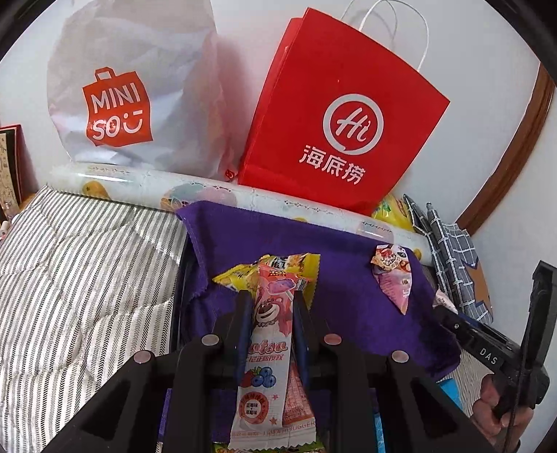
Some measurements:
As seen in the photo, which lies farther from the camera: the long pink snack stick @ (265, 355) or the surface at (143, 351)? long pink snack stick @ (265, 355)
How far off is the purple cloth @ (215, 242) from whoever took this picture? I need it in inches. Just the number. 8.4
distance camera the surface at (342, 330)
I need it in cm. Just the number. 20.4
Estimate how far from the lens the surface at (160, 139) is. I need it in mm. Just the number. 205
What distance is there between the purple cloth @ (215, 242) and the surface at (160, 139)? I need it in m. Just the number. 0.128
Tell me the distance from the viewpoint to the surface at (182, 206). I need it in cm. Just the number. 22.4
